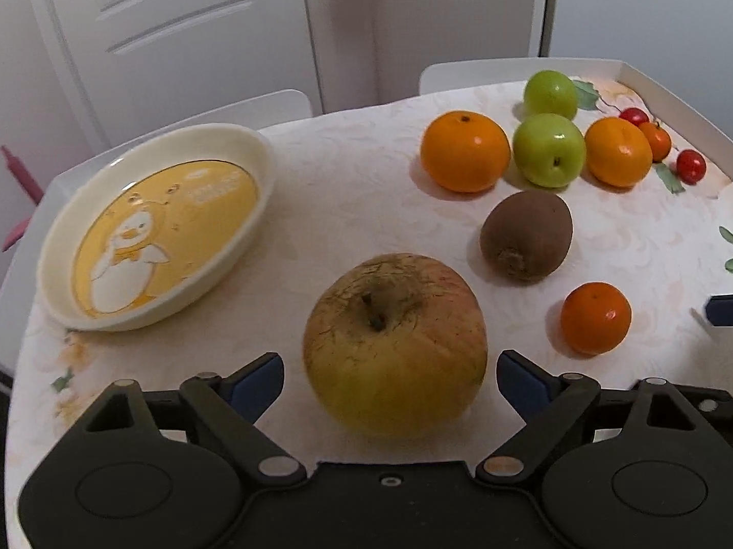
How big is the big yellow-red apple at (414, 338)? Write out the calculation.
True size ≈ 6.4 cm
Opposite edges: (312, 387), (479, 308)
Size in pixels = sqrt((479 - 312)^2 + (387 - 308)^2) = 185 px
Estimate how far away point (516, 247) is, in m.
0.18
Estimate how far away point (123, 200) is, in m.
0.26
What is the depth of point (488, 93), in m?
0.34
